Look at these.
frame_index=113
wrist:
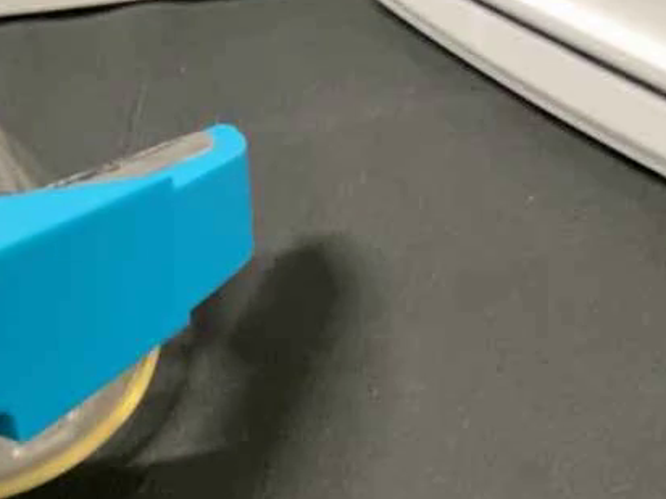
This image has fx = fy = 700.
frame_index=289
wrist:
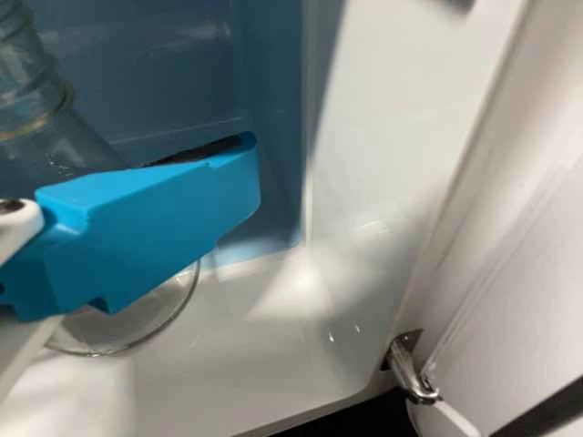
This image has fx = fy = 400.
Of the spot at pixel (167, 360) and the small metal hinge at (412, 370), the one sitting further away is the spot at pixel (167, 360).
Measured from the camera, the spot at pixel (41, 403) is 17.9 cm away.
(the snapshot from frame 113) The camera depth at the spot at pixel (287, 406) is 18.0 cm.
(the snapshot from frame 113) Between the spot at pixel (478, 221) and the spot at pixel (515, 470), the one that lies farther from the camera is the spot at pixel (478, 221).
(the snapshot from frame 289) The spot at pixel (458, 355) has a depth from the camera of 13.2 cm.
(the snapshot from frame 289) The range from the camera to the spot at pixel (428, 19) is 7.9 cm.
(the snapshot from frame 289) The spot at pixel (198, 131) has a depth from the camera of 29.5 cm.
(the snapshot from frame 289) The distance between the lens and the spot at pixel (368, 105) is 11.2 cm.
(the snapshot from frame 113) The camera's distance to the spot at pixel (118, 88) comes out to 29.2 cm.
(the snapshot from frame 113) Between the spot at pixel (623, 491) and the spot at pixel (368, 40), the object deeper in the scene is the spot at pixel (368, 40).
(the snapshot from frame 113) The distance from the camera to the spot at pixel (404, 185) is 23.5 cm.
